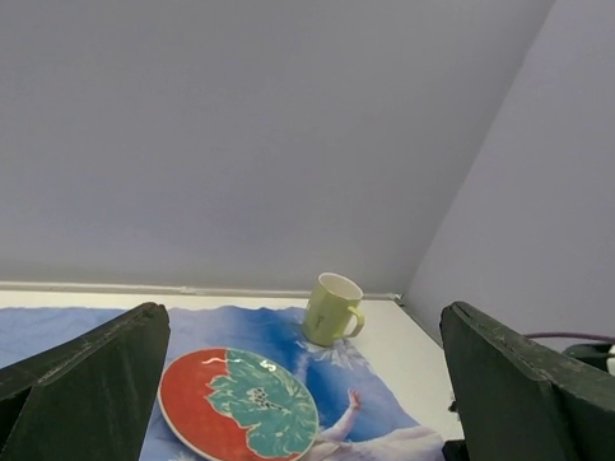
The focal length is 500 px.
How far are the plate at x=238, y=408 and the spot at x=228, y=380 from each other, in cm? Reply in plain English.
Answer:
approx 5.2 cm
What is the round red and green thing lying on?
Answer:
A blue patterned cloth or mat
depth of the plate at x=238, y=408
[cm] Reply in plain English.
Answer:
The depth is 64.4 cm.
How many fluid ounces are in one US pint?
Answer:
There are 16 US fluid ounces in one US pint.
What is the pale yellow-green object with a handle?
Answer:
A mug
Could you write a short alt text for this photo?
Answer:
A robot gripper's view of a pale mug and a red and green plate on a blue patterned covering against grey walls.
